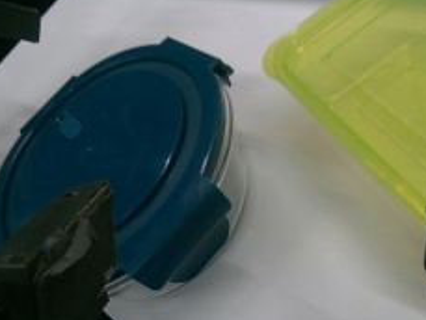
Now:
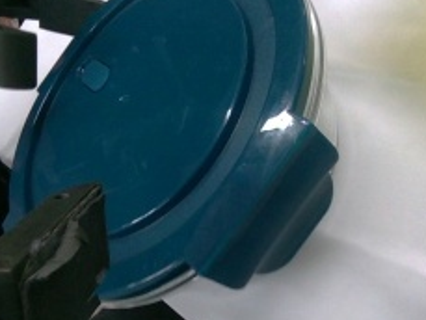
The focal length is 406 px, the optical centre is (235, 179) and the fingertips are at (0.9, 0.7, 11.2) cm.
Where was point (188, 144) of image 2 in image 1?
[134, 185]
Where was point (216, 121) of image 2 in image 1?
[156, 172]
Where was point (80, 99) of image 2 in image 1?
[56, 144]
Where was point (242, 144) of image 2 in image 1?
[173, 186]
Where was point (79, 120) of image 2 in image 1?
[51, 158]
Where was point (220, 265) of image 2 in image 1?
[146, 269]
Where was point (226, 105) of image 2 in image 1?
[164, 160]
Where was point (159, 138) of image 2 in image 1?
[113, 178]
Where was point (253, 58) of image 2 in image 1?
[186, 131]
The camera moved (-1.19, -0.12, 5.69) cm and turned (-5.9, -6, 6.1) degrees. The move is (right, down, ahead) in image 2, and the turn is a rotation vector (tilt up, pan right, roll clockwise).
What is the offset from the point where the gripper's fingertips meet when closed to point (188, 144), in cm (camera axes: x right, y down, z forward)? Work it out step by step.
In image 1: (134, 185)
Lens distortion: small, but there's too little parallax to triangulate reliably
Depth by eye ≈ 12.8 cm
Right of the camera = (x − centre x) × depth ÷ focal length = (188 − 235) × 12.8 ÷ 406 = -1.5 cm
Down from the camera = (y − centre y) × depth ÷ focal length = (144 − 179) × 12.8 ÷ 406 = -1.1 cm
Offset = (right, down, depth) − fingertips = (-1.5, -1.1, 12.8) − (0.9, 0.7, 11.2) = (-2.4, -1.8, 1.6) cm
If I closed now, would that point be between the fingertips? no
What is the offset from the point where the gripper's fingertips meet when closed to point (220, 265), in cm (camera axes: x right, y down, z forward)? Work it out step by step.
In image 1: (146, 269)
Lens distortion: small
With the camera's turn undone = (146, 269) rotated by (5.9, 6, -6.1) degrees = (198, 231)
Parallax in y = 231 − 265 = -34 px
Pixels from centre = 231 − 179 = 52 px
Depth = (focal length × move down − pixels from centre × move ahead) ÷ parallax = (406 × (-0.12) − 52 × 5.69) ÷ (-34) = (-48.72 − 295.88) ÷ (-34) = -344.6 ÷ (-34) = 10.1 cm
Right of the camera = (x − centre x) × depth ÷ focal length = (220 − 235) × 10.1 ÷ 406 = -0.4 cm
Down from the camera = (y − centre y) × depth ÷ focal length = (265 − 179) × 10.1 ÷ 406 = 2.1 cm
Offset = (right, down, depth) − fingertips = (-0.4, 2.1, 10.1) − (0.9, 0.7, 11.2) = (-1.3, 1.4, -1.1) cm
If I closed now, would that point be between the fingertips? maybe
